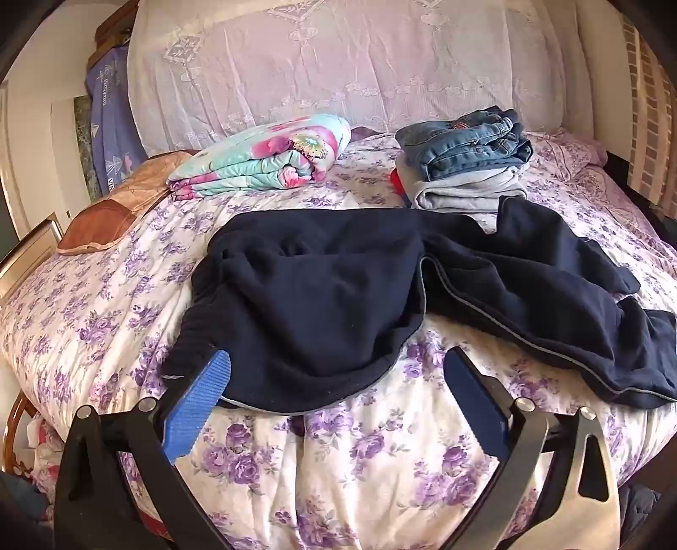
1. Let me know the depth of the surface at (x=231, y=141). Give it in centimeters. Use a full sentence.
The surface at (x=231, y=141) lies at roughly 62.3 centimeters from the camera.
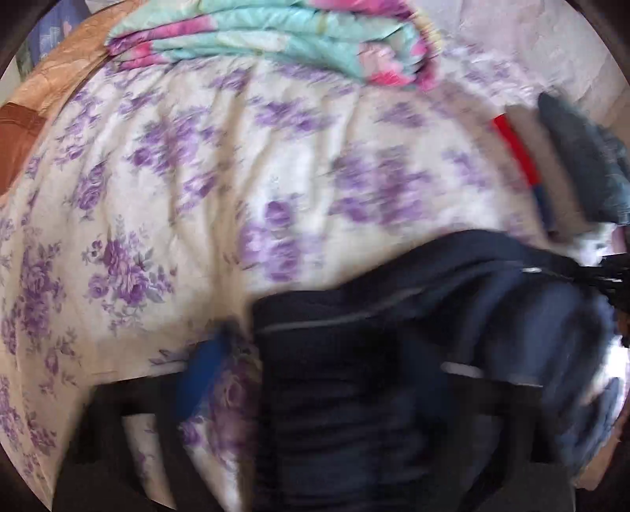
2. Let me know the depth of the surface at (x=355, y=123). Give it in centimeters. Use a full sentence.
The surface at (x=355, y=123) lies at roughly 15.7 centimeters from the camera.
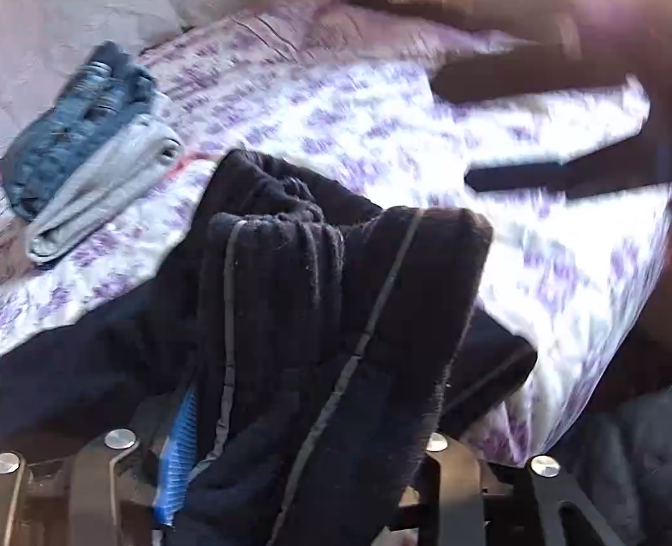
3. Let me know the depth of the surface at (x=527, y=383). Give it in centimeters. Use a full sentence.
The surface at (x=527, y=383) lies at roughly 17.9 centimeters from the camera.
